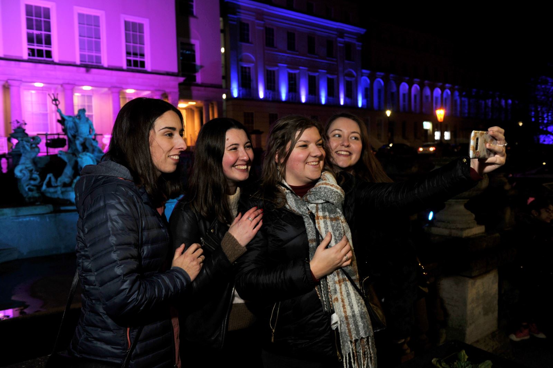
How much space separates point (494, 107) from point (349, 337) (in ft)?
135

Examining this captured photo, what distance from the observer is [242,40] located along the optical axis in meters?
31.3

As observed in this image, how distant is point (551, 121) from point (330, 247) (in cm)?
3658

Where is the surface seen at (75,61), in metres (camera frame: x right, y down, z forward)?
(-10.62, -6.49, 19.98)

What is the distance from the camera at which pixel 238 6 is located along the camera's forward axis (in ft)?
100.0

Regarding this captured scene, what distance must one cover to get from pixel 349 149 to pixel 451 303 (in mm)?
1928

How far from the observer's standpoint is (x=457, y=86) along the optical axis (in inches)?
2071

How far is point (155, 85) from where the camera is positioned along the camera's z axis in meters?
22.1

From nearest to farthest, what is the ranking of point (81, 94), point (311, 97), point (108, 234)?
point (108, 234), point (81, 94), point (311, 97)

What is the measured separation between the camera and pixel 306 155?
2.26 m

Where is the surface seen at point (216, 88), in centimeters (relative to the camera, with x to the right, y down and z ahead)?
(-418, -669, 2647)

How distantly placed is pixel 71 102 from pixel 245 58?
51.5 feet

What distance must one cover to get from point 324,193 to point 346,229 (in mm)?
273

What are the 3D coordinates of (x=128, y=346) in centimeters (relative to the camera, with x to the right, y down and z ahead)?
(-71, 78, 182)

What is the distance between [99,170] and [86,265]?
0.46 m

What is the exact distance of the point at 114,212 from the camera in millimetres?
1706

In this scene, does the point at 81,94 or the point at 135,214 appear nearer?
the point at 135,214

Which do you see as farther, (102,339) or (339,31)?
(339,31)

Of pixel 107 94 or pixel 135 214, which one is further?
pixel 107 94

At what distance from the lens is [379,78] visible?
139 feet

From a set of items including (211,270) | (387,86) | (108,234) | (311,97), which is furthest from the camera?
(387,86)

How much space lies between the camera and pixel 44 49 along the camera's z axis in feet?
63.8

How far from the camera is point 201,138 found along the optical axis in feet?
8.61
